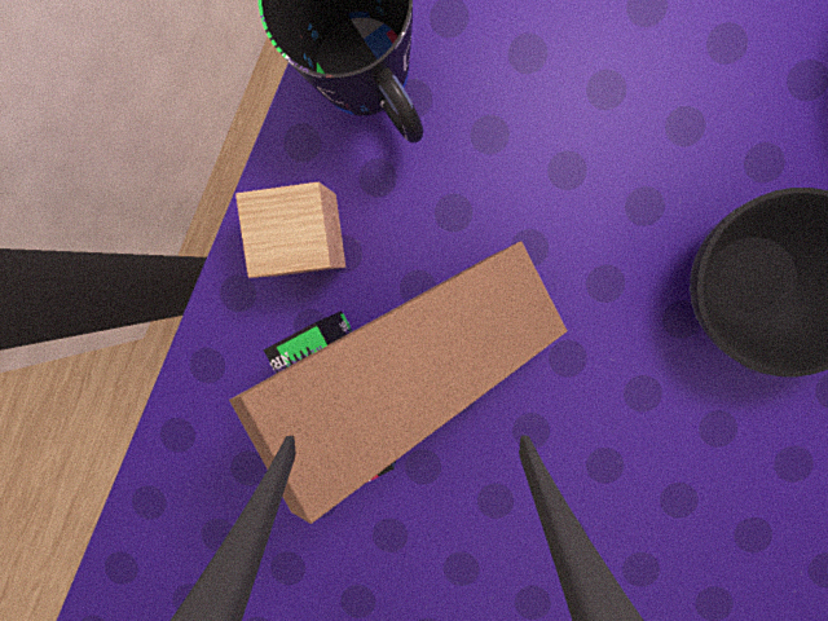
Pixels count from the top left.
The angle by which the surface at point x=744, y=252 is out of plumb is 88°.
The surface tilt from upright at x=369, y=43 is 90°.
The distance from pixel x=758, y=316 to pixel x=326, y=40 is 318mm.
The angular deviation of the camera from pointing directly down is 6°.
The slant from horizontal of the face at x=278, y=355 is 0°.
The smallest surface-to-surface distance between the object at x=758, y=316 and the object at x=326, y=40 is 166mm.
